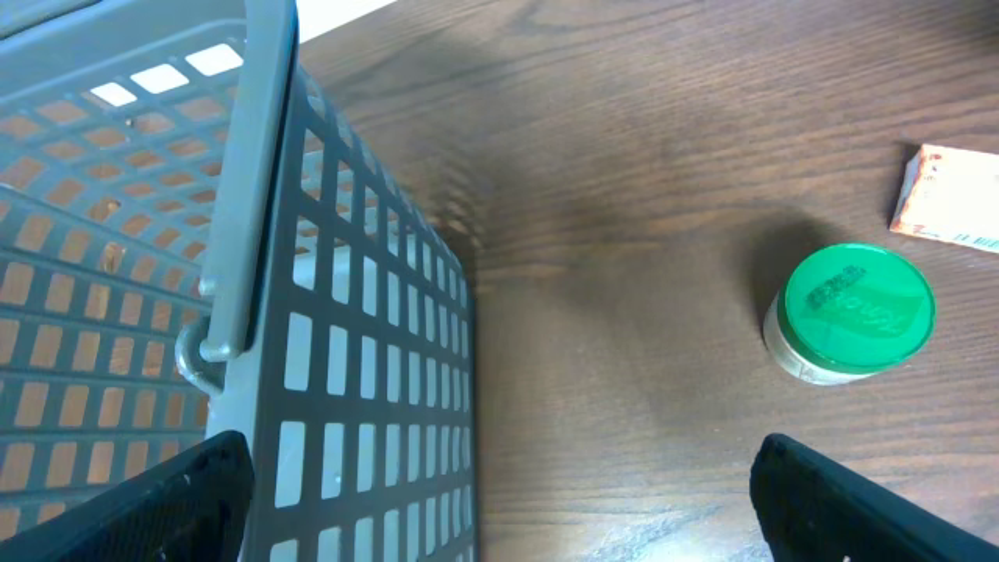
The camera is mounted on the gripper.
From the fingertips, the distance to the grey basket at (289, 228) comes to 109 mm.
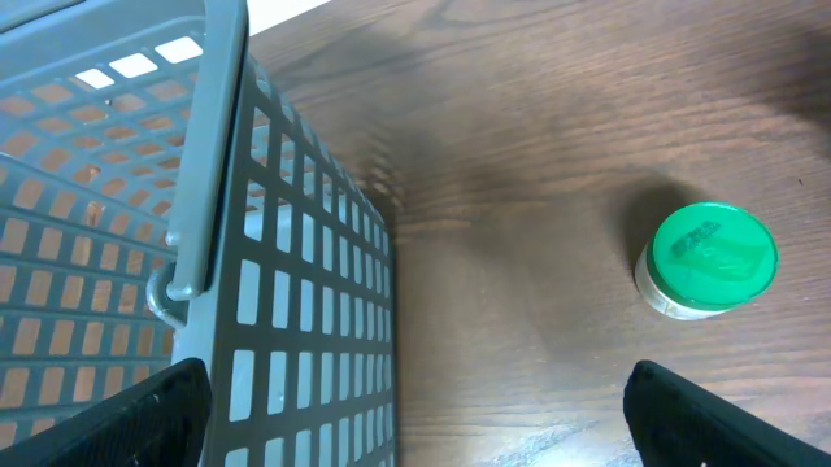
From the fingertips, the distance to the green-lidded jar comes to 233 mm.
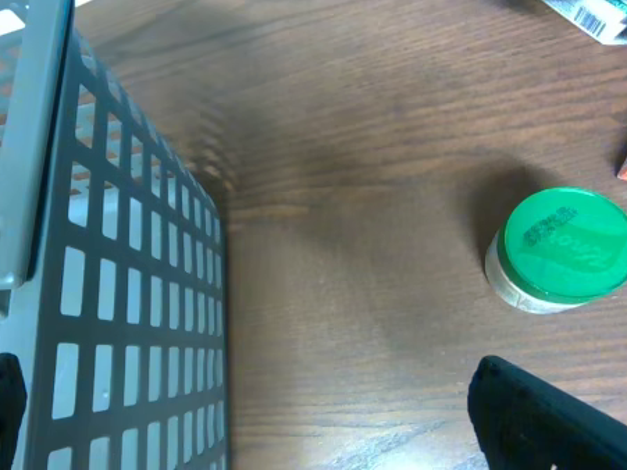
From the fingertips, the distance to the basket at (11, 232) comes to 81 mm.
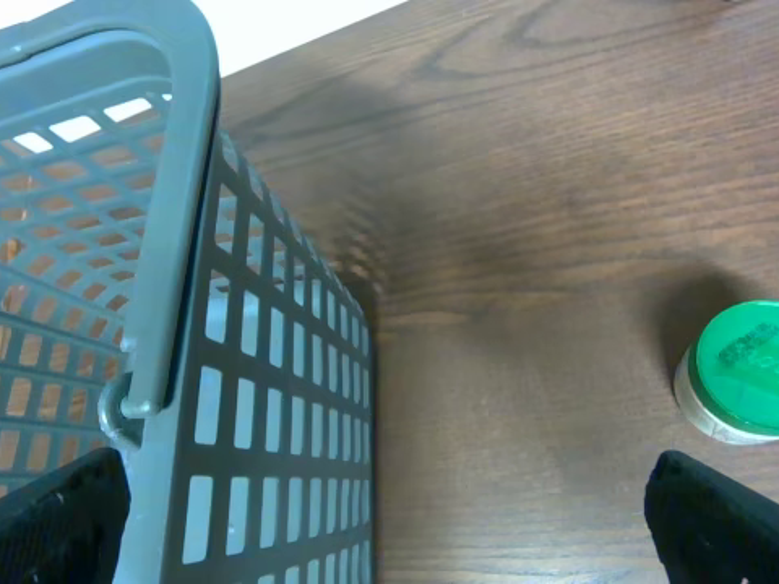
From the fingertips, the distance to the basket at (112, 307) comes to 413 mm.
